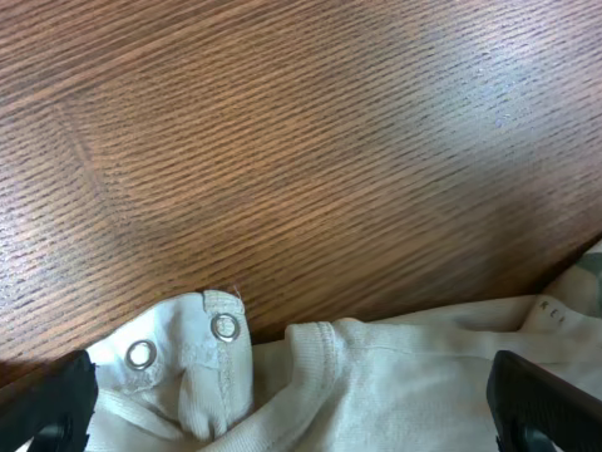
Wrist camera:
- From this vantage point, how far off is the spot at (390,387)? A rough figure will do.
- Depth: 14 cm.
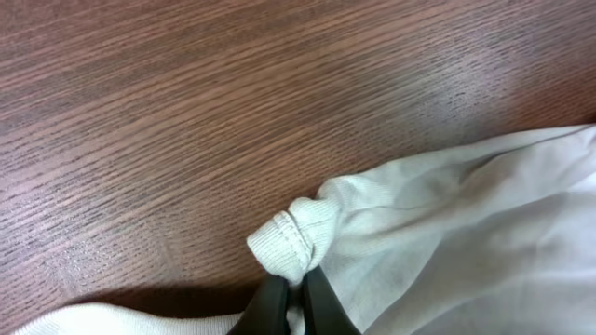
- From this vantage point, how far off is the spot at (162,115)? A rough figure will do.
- Depth: 12 cm.
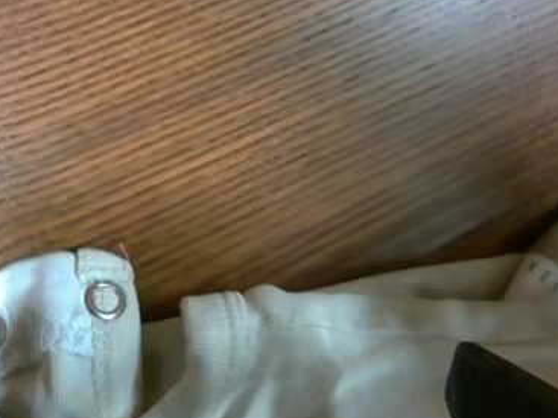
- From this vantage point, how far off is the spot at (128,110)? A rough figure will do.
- Depth: 11 cm.
